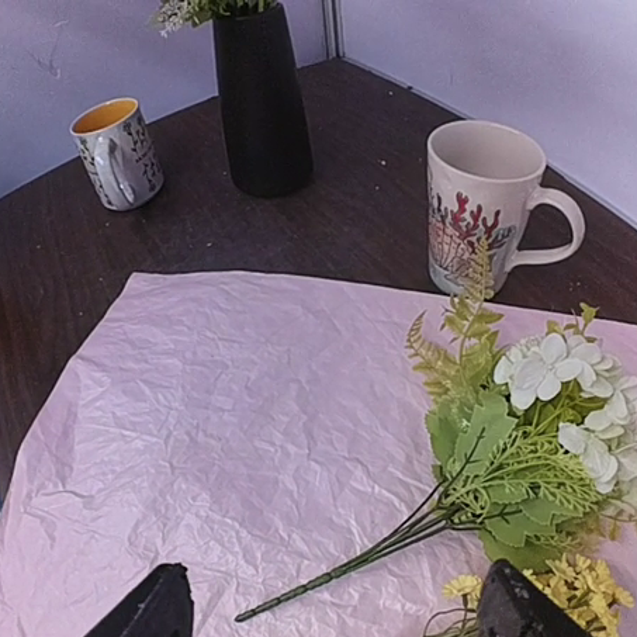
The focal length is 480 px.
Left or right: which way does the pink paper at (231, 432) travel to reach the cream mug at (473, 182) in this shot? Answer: right
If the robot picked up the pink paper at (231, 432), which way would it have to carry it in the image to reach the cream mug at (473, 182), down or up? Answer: up
